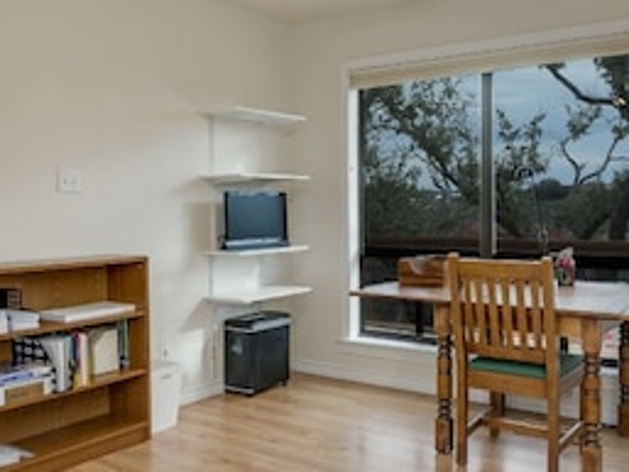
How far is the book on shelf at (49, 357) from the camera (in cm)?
318.0
